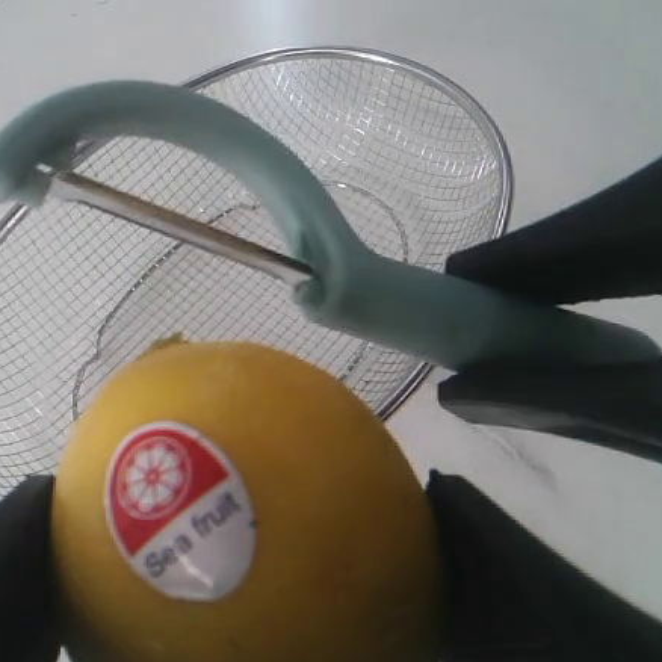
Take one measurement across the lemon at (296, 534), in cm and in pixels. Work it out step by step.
True span: about 5.2 cm
Edge pixels: (53, 534), (434, 534)
Span in pixels = 434 - 53 = 381 px
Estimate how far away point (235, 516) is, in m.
0.090
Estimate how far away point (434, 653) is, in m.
0.101
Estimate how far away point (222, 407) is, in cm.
9.6
